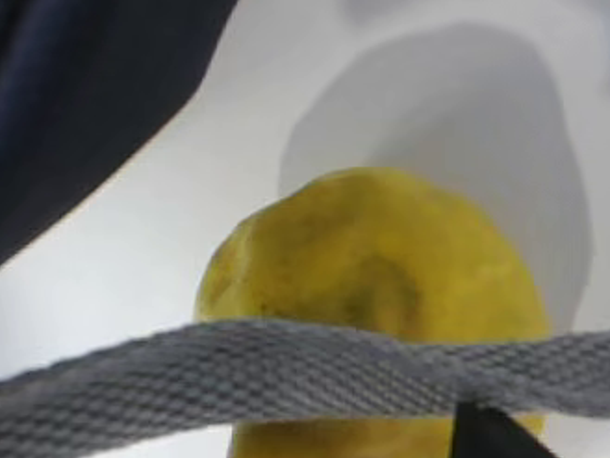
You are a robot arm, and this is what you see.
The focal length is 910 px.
Find the depth of pixel (271, 405). Tell me briefly. Answer: Pixel (271, 405) sits 10.8 cm from the camera.
is pixel (544, 78) nearer to camera compared to the grey bag handle at (256, 381) Answer: no
farther from camera: pixel (429, 449) or pixel (327, 197)? Use a full sentence. Answer: When pixel (429, 449) and pixel (327, 197) are compared by camera distance, the farther is pixel (327, 197).
Are the camera and pixel (512, 373) separated by more than 20 cm? Answer: no
what is distance between the grey bag handle at (256, 381) and pixel (143, 390)
Use a full sentence. Answer: The distance separating the grey bag handle at (256, 381) and pixel (143, 390) is roughly 1.4 cm.
Report the depth value at pixel (143, 390). Tell me briefly. Answer: The image puts pixel (143, 390) at a depth of 10.0 cm.
